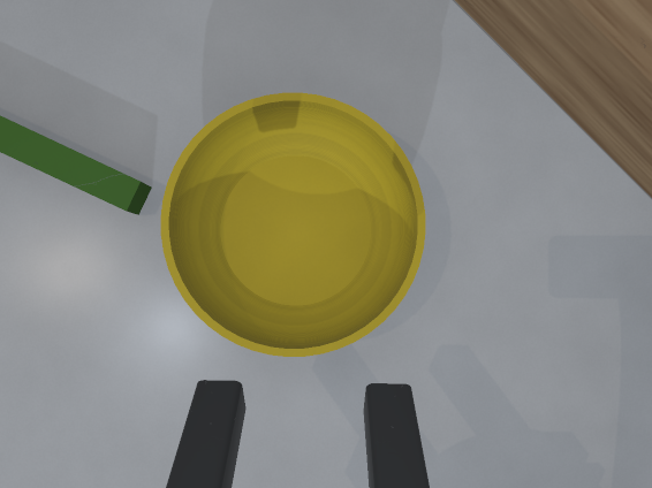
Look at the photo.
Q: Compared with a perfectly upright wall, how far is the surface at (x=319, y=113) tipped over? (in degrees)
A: Around 12 degrees
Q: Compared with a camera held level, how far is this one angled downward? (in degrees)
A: Around 86 degrees
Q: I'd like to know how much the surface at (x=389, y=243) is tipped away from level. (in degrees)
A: Around 52 degrees
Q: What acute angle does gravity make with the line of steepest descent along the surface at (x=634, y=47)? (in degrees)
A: Around 0 degrees
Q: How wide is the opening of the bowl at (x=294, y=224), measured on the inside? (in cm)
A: Around 8.4 cm
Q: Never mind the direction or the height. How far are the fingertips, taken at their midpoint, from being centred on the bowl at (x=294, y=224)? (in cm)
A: Around 5.0 cm
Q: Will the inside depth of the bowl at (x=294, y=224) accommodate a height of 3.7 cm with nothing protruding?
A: Nope
